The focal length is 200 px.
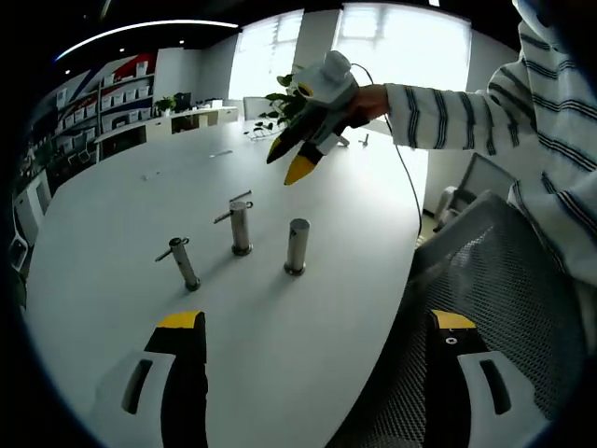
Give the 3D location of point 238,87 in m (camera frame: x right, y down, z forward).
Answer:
(-1.461, -2.787, 2.964)

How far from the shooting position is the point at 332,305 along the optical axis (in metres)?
0.198

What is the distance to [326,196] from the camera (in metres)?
0.391

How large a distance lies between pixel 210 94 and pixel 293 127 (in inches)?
193.53

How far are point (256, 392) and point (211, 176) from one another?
420mm

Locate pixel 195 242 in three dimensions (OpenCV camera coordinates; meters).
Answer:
(-0.159, 0.018, 0.234)

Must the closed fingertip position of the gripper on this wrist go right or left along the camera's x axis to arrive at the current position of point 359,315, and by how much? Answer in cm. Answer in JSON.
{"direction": "right", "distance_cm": 4.6}

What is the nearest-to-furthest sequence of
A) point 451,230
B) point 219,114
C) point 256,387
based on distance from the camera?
1. point 256,387
2. point 451,230
3. point 219,114

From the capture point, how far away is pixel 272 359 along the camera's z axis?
14.2 centimetres

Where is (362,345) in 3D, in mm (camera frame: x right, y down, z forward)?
(48, 113, 163)

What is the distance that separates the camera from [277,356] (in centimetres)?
14.5

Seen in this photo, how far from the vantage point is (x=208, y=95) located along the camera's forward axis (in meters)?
3.439

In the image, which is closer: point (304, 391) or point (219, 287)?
point (304, 391)

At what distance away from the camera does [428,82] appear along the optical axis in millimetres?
1488

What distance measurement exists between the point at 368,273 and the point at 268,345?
151 millimetres

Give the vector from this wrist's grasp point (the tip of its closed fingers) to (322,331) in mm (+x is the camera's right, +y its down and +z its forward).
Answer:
(6, 40, 57)

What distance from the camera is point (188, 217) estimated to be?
0.273 metres

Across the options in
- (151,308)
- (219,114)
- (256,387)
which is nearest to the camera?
(256,387)

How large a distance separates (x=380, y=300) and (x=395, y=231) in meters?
0.162

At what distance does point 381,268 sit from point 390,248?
0.052m

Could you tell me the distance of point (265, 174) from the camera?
1.452ft

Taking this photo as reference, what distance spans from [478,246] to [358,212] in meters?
0.220

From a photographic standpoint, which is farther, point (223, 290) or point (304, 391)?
point (223, 290)

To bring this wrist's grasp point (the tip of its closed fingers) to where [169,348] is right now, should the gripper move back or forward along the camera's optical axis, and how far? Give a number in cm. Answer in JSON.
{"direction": "back", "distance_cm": 5.9}

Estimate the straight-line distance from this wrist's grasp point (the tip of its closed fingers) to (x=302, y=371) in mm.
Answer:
68

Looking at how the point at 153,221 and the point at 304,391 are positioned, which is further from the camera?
the point at 153,221

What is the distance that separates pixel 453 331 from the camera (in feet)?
0.233
